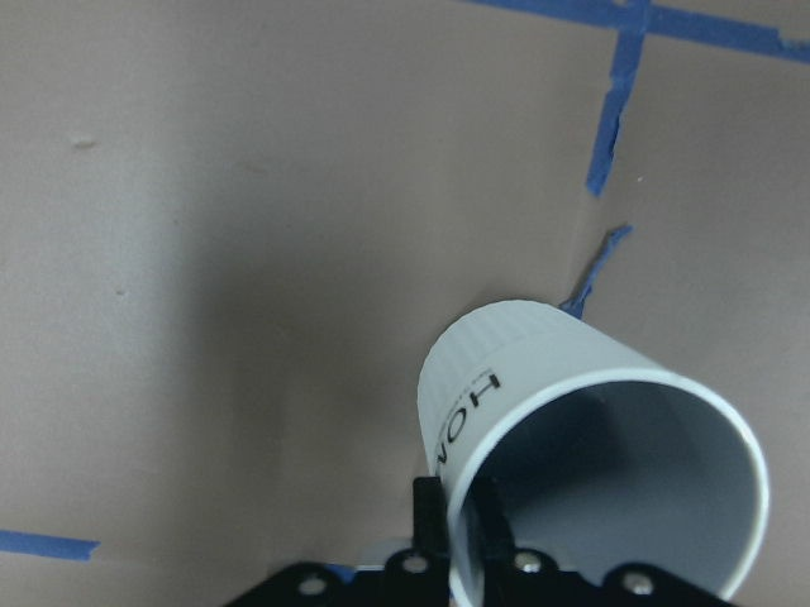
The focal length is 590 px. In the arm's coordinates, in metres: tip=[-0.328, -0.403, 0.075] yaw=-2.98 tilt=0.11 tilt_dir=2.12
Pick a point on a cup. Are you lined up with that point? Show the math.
Cup: pixel (620, 462)
Spot straight below the gripper: (443, 466)
Gap right in the picture ~ 0.063 m
Gap up in the picture ~ -0.007 m
Picture right, in the arm's axes = (cos(yaw), sin(yaw)) = (cos(-2.98), sin(-2.98)) = (-0.987, -0.161)
Picture up, in the arm's axes = (-sin(yaw), cos(yaw)) = (0.161, -0.987)
Move = gap right * picture right + gap up * picture up = 0.063 * (-0.987, -0.161) + (-0.007) * (0.161, -0.987) = (-0.063, -0.003) m
New position = tip + move = (-0.328, -0.403) + (-0.063, -0.003) = (-0.391, -0.406) m
Length of the move = sqrt((-0.063)**2 + (-0.003)**2) = 0.063 m
Lined up (within 0.02 m)? 0.063 >= 0.02, so no
